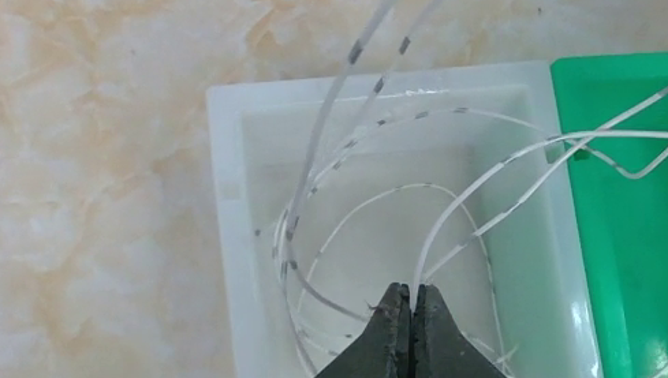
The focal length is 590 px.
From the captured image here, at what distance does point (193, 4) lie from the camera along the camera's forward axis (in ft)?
0.956

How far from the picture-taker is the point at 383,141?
259mm

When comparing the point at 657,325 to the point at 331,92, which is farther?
the point at 657,325

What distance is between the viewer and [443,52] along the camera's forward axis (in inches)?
11.44

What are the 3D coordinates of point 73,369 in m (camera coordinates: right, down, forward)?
(-0.108, 0.076, 0.259)

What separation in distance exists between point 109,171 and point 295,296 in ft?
0.324

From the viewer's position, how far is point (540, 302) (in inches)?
8.26

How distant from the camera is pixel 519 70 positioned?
0.676 ft

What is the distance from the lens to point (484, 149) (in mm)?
258

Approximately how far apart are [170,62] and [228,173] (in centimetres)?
11.1

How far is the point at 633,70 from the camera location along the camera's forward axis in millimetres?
207

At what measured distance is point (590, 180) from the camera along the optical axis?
0.654 ft

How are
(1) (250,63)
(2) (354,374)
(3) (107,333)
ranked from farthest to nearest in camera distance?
(1) (250,63) → (3) (107,333) → (2) (354,374)

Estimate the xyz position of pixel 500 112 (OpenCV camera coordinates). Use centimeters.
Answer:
(6.1, -2.8, 21.2)

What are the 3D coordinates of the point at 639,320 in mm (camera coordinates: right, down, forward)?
(147, 63, 263)

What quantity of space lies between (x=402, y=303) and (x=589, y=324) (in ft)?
0.320

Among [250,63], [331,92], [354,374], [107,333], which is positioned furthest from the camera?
[250,63]

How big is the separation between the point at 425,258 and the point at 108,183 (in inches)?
5.67

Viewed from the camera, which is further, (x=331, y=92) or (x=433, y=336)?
(x=331, y=92)

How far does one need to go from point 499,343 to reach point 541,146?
104mm

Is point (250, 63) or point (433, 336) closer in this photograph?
point (433, 336)

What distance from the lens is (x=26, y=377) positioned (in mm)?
258

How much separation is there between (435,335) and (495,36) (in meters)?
0.225
